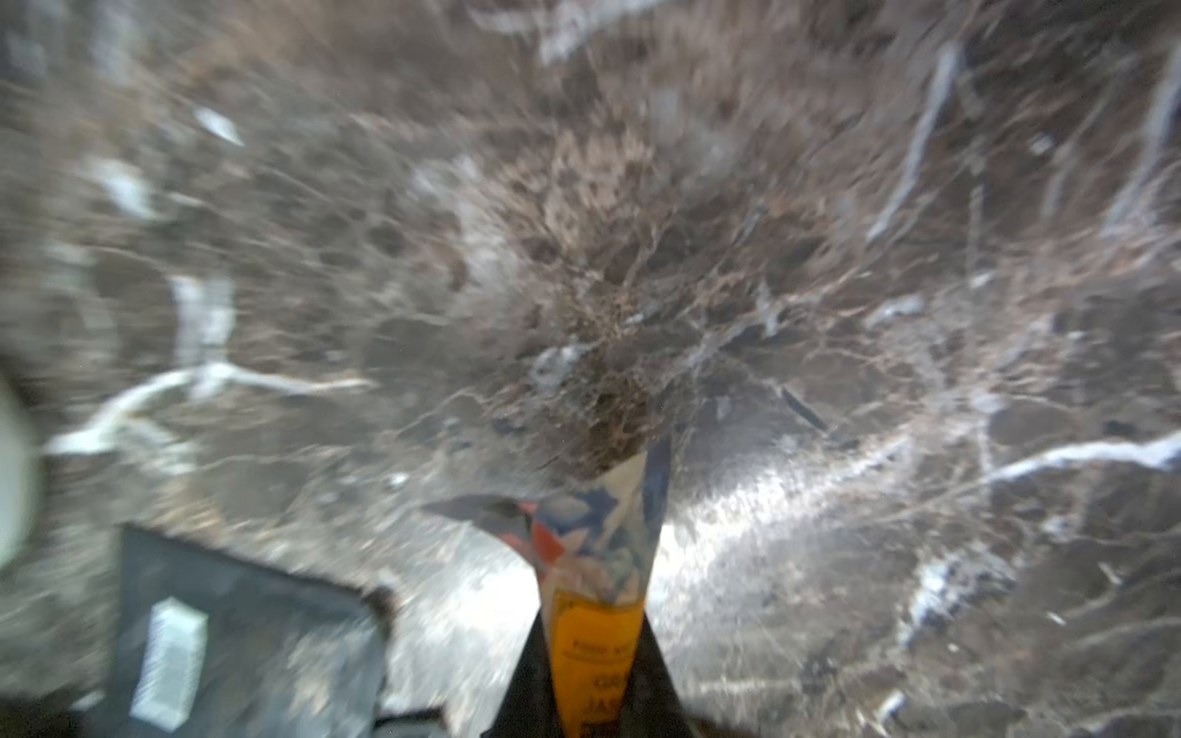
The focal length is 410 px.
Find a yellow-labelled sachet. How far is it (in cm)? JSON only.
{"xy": [596, 631], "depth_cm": 6.2}
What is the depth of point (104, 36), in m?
0.104
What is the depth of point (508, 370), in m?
0.114
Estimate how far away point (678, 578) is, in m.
0.123
